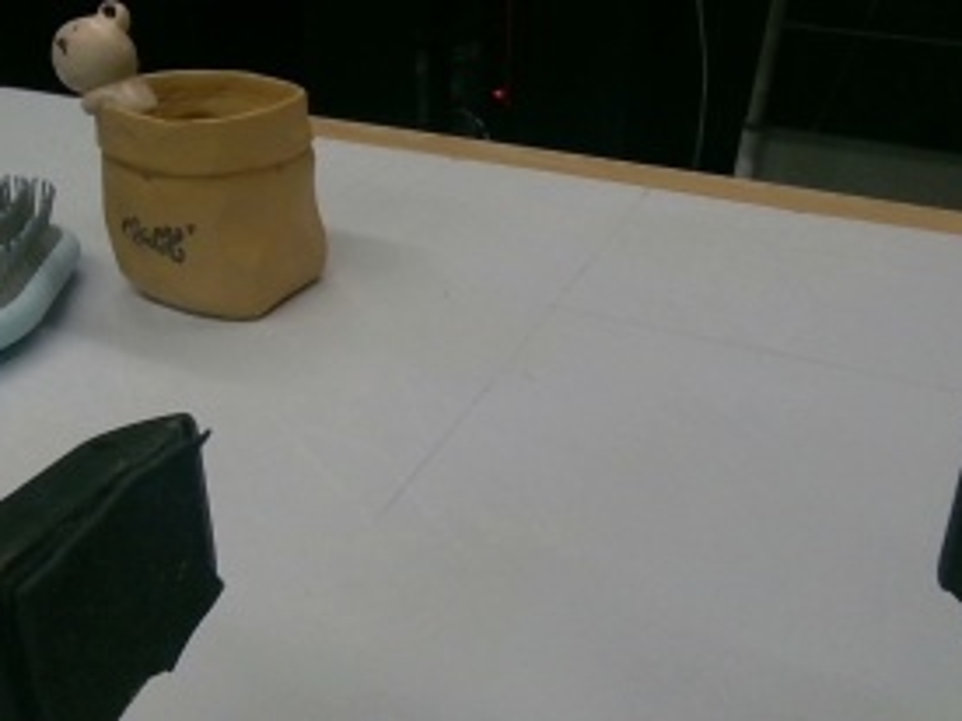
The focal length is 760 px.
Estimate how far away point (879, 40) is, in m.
1.435
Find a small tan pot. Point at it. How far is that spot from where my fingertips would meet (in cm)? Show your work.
Where the fingertips would meet: pixel (573, 464), depth ~ 11.2 cm
Small tan pot: pixel (208, 159), depth ~ 26.0 cm
Ahead = object depth - fingertip depth = 26.0 - 11.2 = 14.8 cm
Right of the fingertips ~ -11.3 cm
Down from the fingertips ~ -9.6 cm
Total distance = sqrt(ahead**2 + right**2 + down**2) = sqrt(14.8**2 + (-11.3)**2 + (-9.6)**2) = 20.9 cm
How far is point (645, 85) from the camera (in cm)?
163.1
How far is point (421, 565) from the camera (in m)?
0.198
